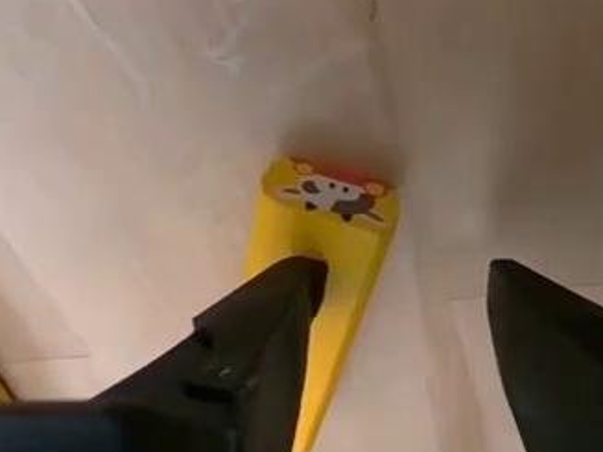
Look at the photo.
What is the Euclidean distance from the gripper fingertips to the yellow block @ [332, 259]?
Answer:
Looks like 1.7 cm.
